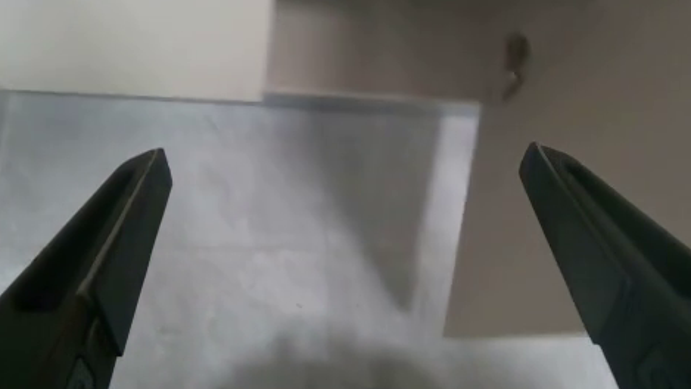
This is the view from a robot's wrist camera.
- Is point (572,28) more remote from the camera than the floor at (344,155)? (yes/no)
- no
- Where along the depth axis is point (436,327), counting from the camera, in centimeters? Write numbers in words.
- eighty-two centimetres
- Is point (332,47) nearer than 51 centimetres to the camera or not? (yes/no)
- no
